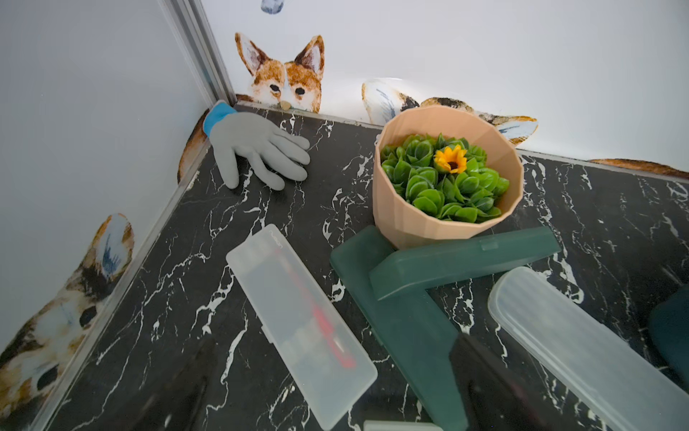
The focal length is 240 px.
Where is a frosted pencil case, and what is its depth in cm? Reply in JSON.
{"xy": [298, 328], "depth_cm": 24.9}
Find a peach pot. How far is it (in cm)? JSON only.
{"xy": [429, 224], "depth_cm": 20.6}
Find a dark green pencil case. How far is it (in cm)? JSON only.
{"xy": [410, 328], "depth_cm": 24.7}
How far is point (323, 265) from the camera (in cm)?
30.2
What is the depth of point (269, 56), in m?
0.388
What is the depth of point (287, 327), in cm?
24.9
